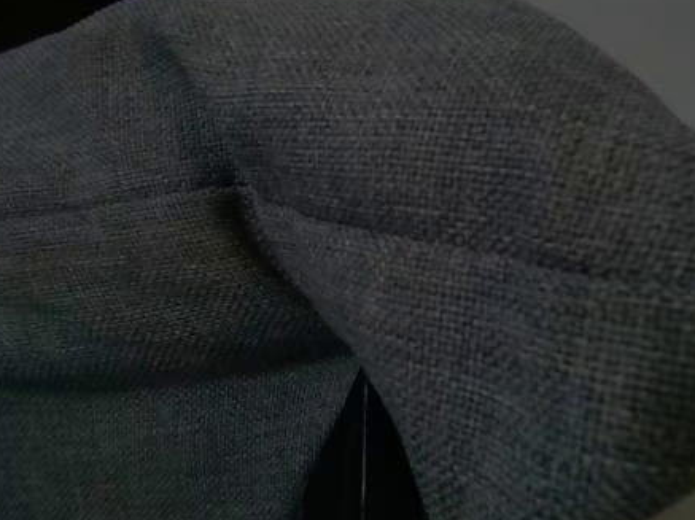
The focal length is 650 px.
i need the depth for the grey cloth at column 401, row 301
Answer: Approximately 0.067 metres
Where along the depth axis is pixel column 357, row 126, counting from the camera?
Answer: Approximately 0.071 metres
what is distance of pixel column 131, row 468 to the camera
Answer: Approximately 0.108 metres
please estimate depth for pixel column 411, row 231
Answer: Approximately 0.068 metres
Need depth of pixel column 528, row 170 from the camera.
Answer: Approximately 0.062 metres
how far is it the grey cloth at column 401, row 301 to pixel column 423, row 237
Answer: Approximately 0.007 metres
I need the actual distance from pixel column 167, row 229 to pixel column 131, row 468, not the on-screen one.
Answer: Approximately 0.044 metres
